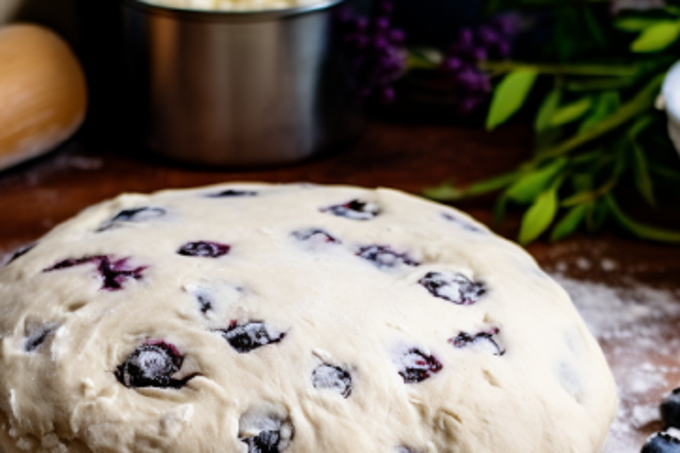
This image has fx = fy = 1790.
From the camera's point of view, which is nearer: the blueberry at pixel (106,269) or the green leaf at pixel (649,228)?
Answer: the blueberry
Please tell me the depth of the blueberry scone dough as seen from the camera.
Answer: 42.1 centimetres
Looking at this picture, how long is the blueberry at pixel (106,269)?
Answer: 2.5 centimetres
